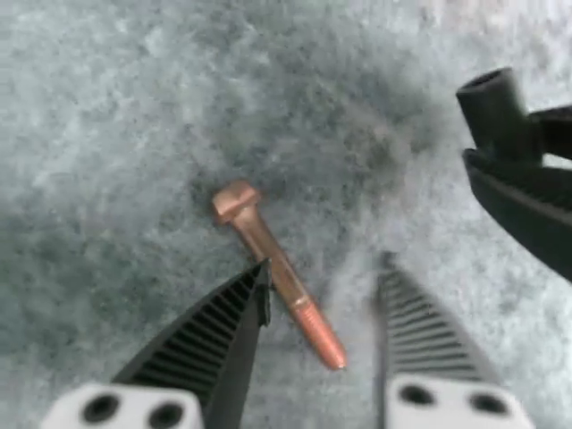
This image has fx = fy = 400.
Between the surface at (316, 341) and the grey desk at (133, 107), what's the distance? No need to be exact. -> 101 millimetres
whats closer to the camera the surface at (530, 77) or the grey desk at (133, 107) -> the grey desk at (133, 107)
Relative to the camera, is the surface at (548, 55) nearer than the surface at (316, 341)? -> no
Estimate depth: the surface at (283, 162). No need to be exact. -> 148 millimetres
Along the camera's viewing axis, how much farther is the surface at (317, 195) than the surface at (88, 322)? No need to be exact. -> 25 millimetres
Guess how far the surface at (112, 150) is from the lens. No need to be exact. -> 133 millimetres
